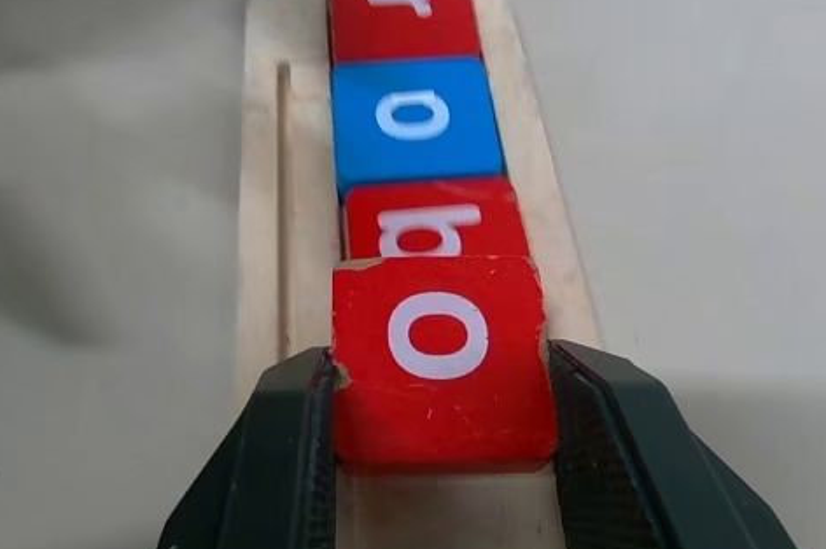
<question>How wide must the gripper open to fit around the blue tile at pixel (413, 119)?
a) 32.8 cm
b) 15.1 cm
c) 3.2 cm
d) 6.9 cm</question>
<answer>c)</answer>
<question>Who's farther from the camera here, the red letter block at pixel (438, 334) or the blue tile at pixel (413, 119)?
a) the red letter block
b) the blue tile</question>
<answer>b)</answer>
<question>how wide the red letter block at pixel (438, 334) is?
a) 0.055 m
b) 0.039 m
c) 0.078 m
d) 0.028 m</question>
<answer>d)</answer>
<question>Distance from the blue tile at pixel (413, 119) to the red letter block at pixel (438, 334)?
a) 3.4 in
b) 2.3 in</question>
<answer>b)</answer>
